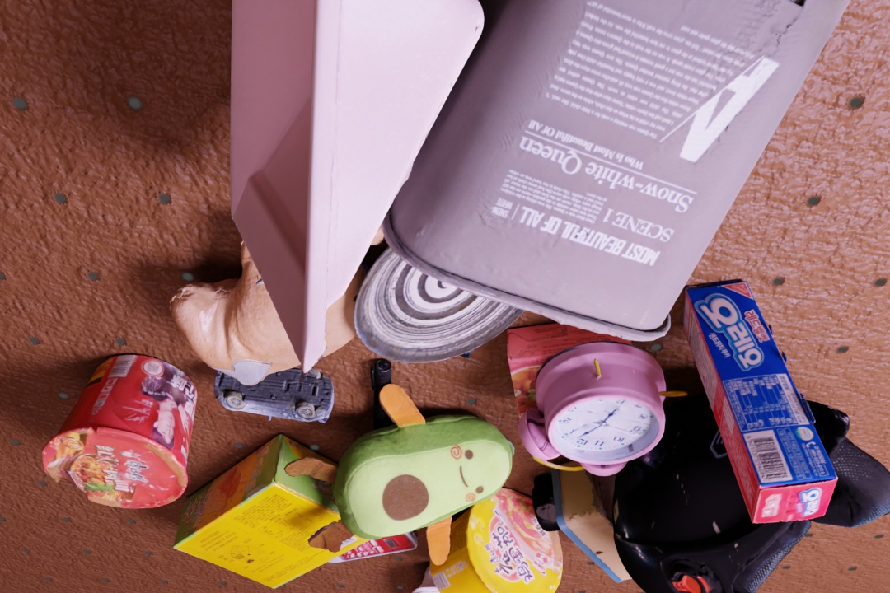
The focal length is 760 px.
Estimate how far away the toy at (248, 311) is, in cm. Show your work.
Edge pixels: (170, 308), (354, 308)
Physical span ≈ 15.8 cm
Span in pixels = 354 - 170 = 184 px
Distance = focal length * physical span / span in pixels = 760 * 15.8 / 184 = 65.3 cm
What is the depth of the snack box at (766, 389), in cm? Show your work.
Edge pixels: (714, 282), (801, 521)
Physical span ≈ 20.8 cm
Span in pixels = sqrt((801 - 714)^2 + (521 - 282)^2) = 254 px
Distance = focal length * physical span / span in pixels = 760 * 20.8 / 254 = 62.2 cm
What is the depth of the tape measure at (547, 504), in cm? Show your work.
Edge pixels: (541, 473), (550, 531)
Physical span ≈ 6.9 cm
Span in pixels = sqrt((550 - 541)^2 + (531 - 473)^2) = 59 px
Distance = focal length * physical span / span in pixels = 760 * 6.9 / 59 = 88.9 cm
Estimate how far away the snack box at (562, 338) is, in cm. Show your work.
Edge pixels: (519, 413), (628, 340)
Physical span ≈ 12.8 cm
Span in pixels = sqrt((628 - 519)^2 + (413 - 340)^2) = 131 px
Distance = focal length * physical span / span in pixels = 760 * 12.8 / 131 = 74.3 cm
